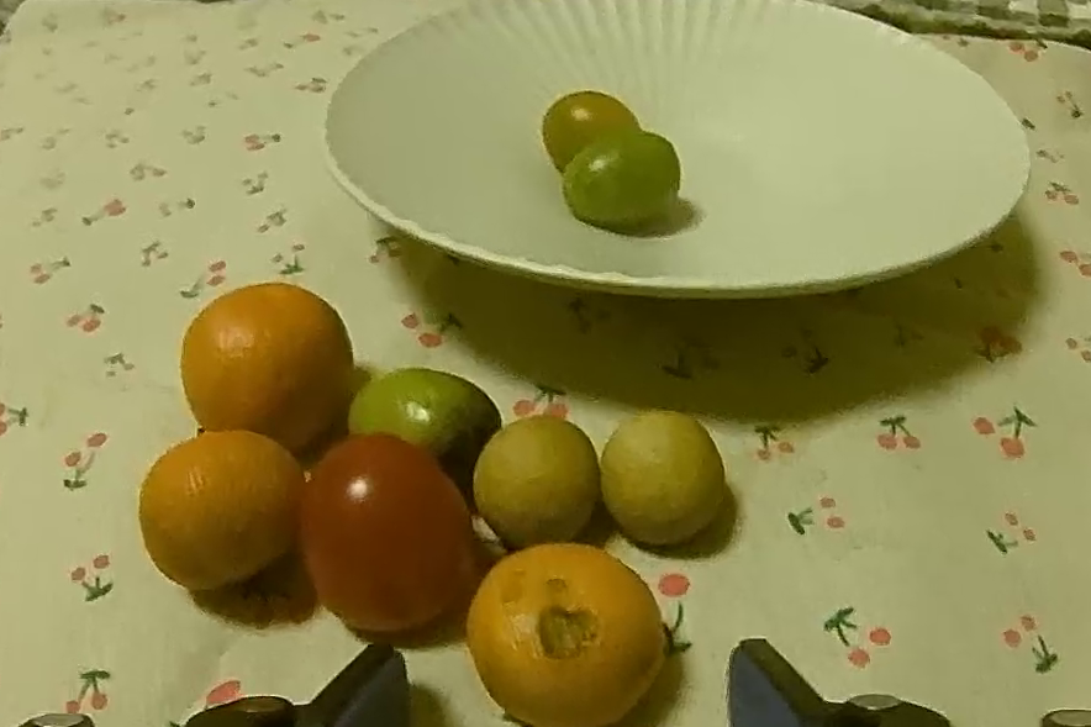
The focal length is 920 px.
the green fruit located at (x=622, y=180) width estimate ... 1.3 inches
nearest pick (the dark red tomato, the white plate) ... The dark red tomato
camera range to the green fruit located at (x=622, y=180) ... 10.1 inches
